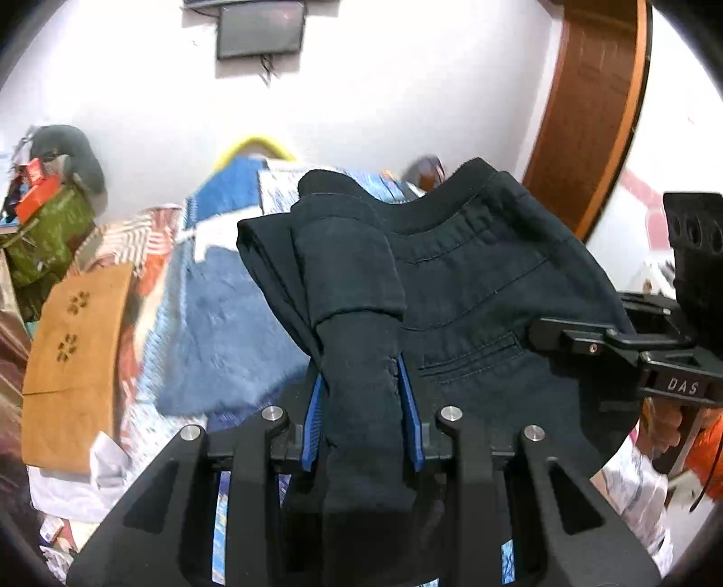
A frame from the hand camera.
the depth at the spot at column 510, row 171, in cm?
201.7
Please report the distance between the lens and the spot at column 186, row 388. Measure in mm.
304
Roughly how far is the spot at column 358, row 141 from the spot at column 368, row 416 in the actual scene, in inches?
63.2
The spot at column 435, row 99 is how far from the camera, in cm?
135.9
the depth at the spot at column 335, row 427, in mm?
83
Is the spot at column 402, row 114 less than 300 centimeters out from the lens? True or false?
True
